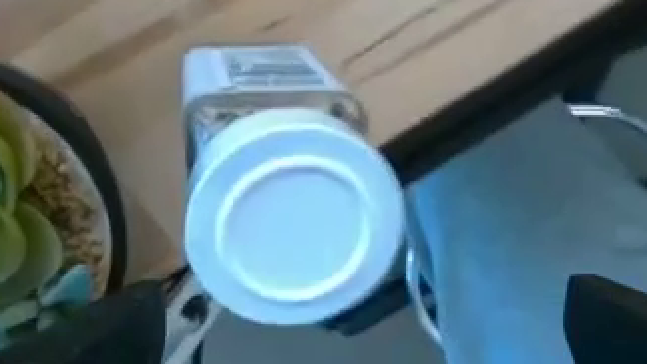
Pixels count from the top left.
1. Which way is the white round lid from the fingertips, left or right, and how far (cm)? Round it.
left 1
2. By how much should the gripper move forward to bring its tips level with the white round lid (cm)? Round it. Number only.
2
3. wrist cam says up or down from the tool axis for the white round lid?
up
